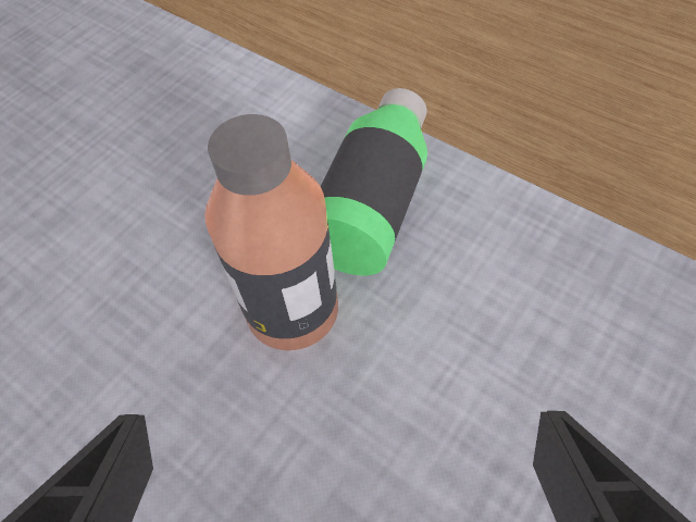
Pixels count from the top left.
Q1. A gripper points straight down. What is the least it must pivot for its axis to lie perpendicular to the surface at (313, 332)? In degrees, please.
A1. 90

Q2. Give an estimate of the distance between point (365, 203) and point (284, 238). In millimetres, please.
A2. 80

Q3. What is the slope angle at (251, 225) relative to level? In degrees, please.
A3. 63

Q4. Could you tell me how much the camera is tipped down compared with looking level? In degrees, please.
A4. 57

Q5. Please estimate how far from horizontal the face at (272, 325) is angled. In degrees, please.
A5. 90

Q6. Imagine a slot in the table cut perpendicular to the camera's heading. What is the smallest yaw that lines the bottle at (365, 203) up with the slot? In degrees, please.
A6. 70

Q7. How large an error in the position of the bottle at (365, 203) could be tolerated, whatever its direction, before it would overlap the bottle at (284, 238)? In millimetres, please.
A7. 5

